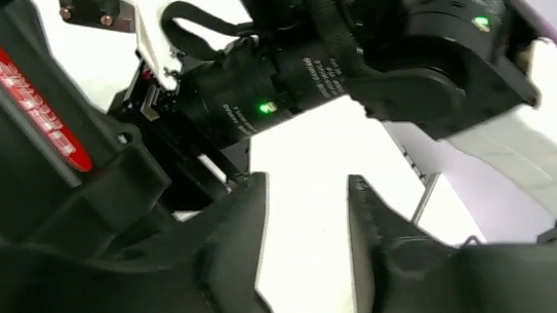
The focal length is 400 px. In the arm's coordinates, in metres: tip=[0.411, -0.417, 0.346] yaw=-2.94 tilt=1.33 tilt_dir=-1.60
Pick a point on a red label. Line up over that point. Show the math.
Red label: at (57, 133)
Spot straight below the gripper: (84, 241)
Error right in the picture ≈ -0.068 m
Error up in the picture ≈ 0.032 m
Picture right, in the arm's axes = (cos(yaw), sin(yaw)) = (cos(-2.94), sin(-2.94)) = (-0.980, -0.200)
Picture up, in the arm's axes = (-sin(yaw), cos(yaw)) = (0.200, -0.980)
Move = error right × picture right + error up × picture up = -0.068 × (-0.980, -0.200) + 0.032 × (0.200, -0.980) = (0.073, -0.018) m
Goal = tip + move = (0.411, -0.417) + (0.073, -0.018) = (0.484, -0.435) m
Length of the move = √(0.073² + (-0.018)²) = 0.075 m
Lined up to begin with (within 0.02 m)? 0.075 ≥ 0.02, so no
